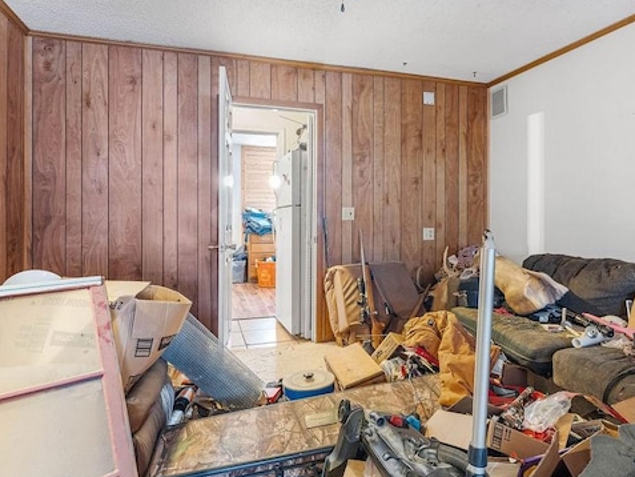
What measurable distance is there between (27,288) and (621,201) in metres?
3.39

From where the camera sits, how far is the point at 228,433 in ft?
5.50

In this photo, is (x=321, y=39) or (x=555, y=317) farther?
(x=321, y=39)

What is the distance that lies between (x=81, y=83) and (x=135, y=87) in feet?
1.18

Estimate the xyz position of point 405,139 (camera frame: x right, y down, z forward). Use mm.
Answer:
(830, -930, 3786)

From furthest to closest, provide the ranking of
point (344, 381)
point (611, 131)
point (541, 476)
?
point (611, 131) → point (344, 381) → point (541, 476)

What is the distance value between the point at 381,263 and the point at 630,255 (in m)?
1.80

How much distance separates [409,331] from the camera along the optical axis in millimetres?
2819

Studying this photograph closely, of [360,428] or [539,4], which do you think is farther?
[539,4]

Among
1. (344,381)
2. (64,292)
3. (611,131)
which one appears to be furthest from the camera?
(611,131)

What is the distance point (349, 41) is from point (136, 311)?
8.14 feet

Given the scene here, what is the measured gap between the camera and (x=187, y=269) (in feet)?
11.0

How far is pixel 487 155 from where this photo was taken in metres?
3.99

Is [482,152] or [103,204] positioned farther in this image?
[482,152]

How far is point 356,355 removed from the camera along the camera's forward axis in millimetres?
2467

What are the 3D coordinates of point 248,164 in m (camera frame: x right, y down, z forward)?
(-1.27, -1.37, 7.66)

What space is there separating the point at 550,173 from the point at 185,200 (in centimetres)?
301

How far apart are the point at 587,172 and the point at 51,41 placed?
4091 mm

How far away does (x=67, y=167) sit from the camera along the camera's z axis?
3.15 meters

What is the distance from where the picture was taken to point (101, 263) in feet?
10.6

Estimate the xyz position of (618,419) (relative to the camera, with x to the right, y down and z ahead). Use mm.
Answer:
(1211, 725, 1579)

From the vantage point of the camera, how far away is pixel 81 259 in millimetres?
3188

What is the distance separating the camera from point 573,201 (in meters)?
3.11
